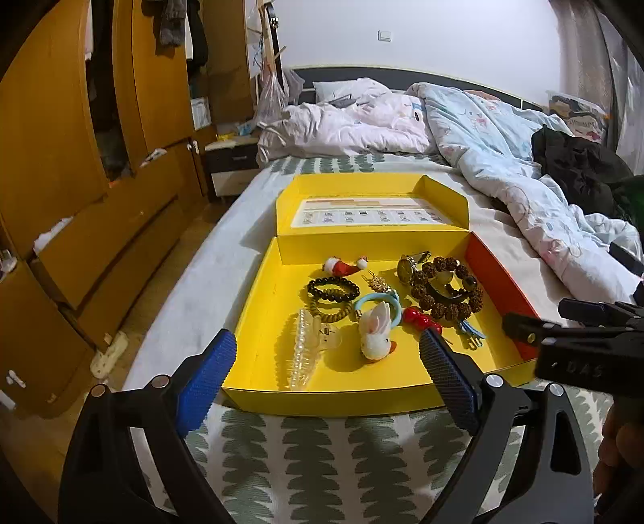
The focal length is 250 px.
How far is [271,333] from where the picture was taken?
292mm

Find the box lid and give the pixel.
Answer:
(370, 210)

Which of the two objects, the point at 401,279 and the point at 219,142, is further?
the point at 219,142

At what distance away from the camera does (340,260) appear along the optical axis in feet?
1.176

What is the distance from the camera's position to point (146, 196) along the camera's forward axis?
794mm

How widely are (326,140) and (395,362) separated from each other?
0.790m

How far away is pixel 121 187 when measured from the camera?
645 millimetres

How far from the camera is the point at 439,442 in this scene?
0.171 metres

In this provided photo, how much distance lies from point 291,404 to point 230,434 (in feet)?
0.258

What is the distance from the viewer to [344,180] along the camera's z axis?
58.0 cm

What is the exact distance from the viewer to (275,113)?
1125 millimetres

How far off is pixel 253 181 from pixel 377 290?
63.2 centimetres

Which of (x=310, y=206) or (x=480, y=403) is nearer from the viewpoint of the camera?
(x=480, y=403)

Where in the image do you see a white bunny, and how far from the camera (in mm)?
(376,332), 221 mm

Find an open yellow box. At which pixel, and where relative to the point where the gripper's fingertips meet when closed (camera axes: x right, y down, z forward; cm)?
(258, 319), offset (-7.7, 3.2, 15.2)

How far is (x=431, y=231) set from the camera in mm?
365

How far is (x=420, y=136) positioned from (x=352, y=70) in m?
0.831

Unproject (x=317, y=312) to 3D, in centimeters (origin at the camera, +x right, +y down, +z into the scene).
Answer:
(-0.7, 6.1, 30.3)

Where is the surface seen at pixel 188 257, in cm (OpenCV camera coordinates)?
(-70.2, -2.7, 116.7)

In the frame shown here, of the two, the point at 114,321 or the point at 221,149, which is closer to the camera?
the point at 114,321

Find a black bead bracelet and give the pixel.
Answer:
(332, 288)

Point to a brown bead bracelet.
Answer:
[447,310]

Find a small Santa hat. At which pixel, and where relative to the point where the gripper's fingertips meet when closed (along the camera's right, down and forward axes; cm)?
(342, 266), offset (2.7, -2.9, 22.0)
